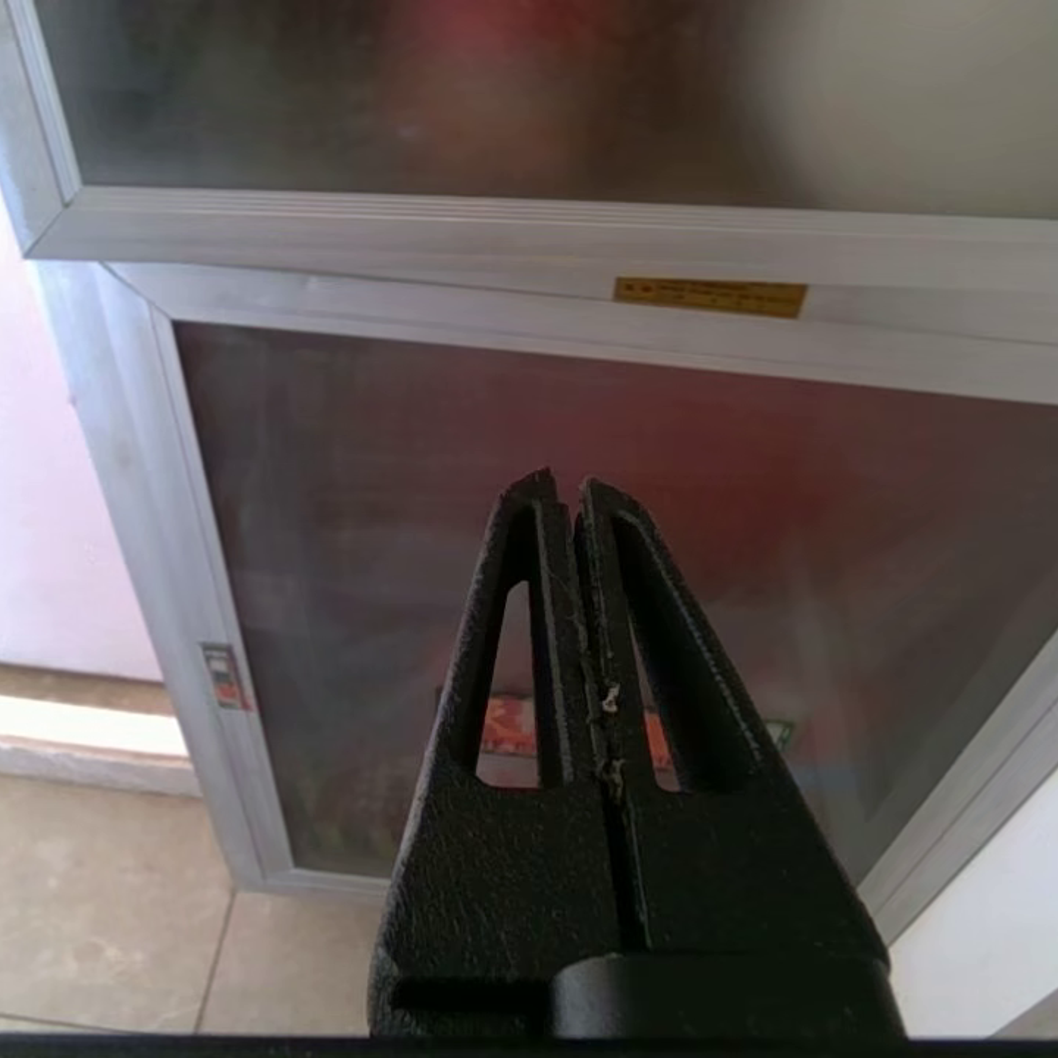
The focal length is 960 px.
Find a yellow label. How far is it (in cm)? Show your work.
Location: (761, 299)
Edges: (615, 292), (802, 301)
Apparent span = √((802 − 615)² + (301 − 292)²) = 187 px
Actual span ≈ 8.8 cm
Depth = focal length × actual span / apparent span = 960 × 8.8 / 187 = 45.2 cm
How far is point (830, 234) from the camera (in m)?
0.422
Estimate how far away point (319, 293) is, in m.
0.473
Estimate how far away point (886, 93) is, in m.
0.378
